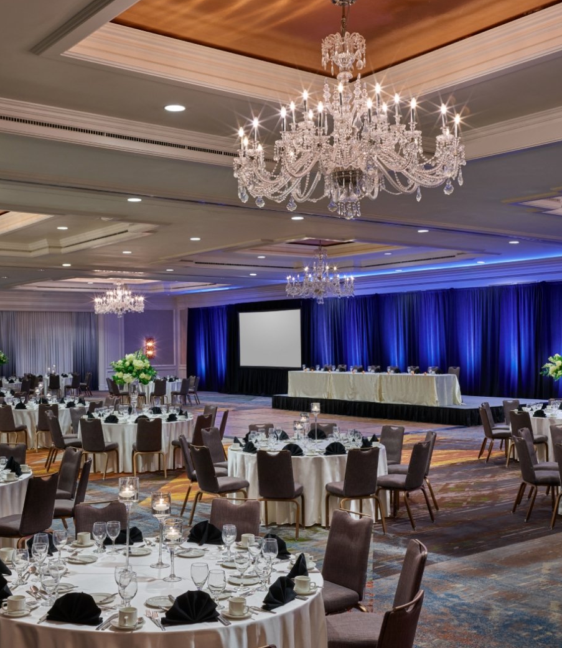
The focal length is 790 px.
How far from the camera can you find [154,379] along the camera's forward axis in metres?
19.8

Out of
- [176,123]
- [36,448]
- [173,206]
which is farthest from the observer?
[36,448]

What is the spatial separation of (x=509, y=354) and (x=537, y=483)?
37.3 feet

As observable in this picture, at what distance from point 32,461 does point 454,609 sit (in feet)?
26.7

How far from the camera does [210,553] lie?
13.0ft

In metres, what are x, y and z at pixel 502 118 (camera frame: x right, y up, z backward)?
(1.69, 1.57, -6.03)

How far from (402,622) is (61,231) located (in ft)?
35.1

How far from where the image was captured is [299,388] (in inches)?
768

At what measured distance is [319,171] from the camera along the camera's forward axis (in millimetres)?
4432

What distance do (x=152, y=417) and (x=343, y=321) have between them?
11.8m

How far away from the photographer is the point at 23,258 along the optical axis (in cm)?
1419

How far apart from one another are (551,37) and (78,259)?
11.1 m

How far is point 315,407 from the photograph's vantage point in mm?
8494

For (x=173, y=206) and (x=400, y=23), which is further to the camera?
(x=173, y=206)

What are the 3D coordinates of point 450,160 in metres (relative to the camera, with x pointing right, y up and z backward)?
(0.98, 0.95, -4.58)

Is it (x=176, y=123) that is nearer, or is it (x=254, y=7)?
(x=254, y=7)

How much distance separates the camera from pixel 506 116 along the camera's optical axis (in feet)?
19.6

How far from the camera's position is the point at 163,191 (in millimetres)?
7590

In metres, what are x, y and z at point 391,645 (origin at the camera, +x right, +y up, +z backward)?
(0.40, -1.16, -2.82)

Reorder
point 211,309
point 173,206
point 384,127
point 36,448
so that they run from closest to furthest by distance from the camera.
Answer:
point 384,127, point 173,206, point 36,448, point 211,309

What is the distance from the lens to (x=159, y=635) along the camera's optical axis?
2.86 meters

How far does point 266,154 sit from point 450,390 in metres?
11.0

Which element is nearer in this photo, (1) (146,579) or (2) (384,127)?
(1) (146,579)
